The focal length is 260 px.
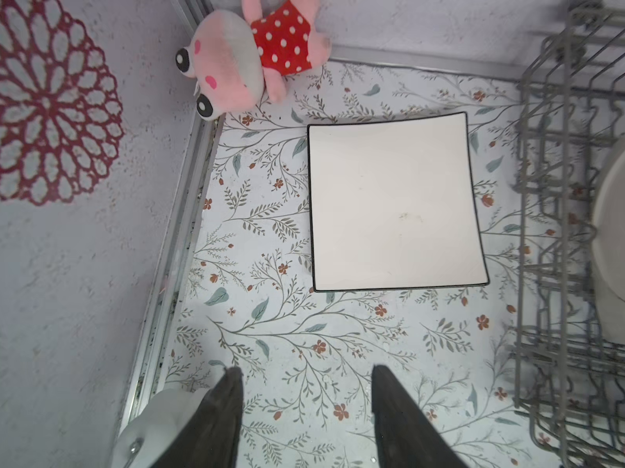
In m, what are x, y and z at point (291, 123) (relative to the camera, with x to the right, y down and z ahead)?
(-0.032, -0.155, 0.392)

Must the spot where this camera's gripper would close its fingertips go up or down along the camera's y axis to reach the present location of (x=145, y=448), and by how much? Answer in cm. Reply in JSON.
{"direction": "down", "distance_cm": 11.3}

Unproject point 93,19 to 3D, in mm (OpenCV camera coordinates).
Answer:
(-221, -204, 262)

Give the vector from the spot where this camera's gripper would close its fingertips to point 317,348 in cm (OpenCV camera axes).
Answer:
(0.8, 8.8, 24.6)

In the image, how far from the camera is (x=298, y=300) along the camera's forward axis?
35.1 centimetres

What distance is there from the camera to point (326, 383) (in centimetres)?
33.4

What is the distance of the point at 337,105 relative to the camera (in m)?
0.393

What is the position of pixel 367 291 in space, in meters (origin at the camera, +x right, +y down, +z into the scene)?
(0.071, 0.071, 0.348)

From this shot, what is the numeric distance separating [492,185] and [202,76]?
0.410 meters

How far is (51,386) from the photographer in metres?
0.278

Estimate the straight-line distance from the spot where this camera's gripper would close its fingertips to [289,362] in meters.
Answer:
0.269

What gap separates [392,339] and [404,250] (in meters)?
0.109

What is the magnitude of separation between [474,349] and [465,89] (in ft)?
1.117

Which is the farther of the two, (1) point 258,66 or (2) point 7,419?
(1) point 258,66

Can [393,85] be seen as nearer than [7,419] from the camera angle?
No

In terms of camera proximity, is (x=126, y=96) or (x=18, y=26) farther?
(x=126, y=96)

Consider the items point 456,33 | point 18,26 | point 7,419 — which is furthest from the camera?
point 456,33

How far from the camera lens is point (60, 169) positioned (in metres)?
0.255

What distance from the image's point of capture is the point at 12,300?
9.12 inches

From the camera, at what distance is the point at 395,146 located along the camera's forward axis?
1.219 ft

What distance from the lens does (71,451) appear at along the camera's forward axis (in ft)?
1.031

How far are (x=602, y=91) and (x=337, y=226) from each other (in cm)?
41.2

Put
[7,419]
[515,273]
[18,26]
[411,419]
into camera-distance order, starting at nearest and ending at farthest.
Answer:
[411,419], [18,26], [7,419], [515,273]

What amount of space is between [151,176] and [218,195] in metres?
0.098

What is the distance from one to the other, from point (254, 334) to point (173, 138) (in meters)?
0.306

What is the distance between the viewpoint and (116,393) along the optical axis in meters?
0.372

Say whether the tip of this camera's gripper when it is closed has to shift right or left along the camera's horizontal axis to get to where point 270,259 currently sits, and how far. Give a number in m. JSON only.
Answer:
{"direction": "left", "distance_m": 0.058}
